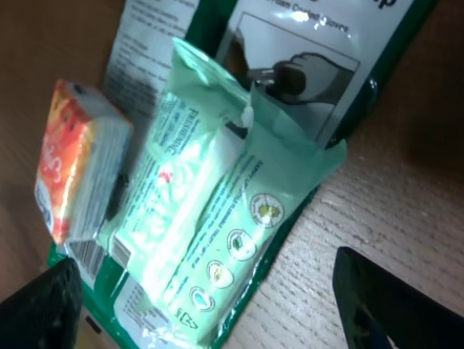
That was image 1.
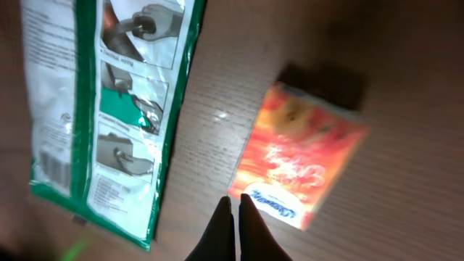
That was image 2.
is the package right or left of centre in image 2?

Right

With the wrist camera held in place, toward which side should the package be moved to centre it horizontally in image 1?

Right

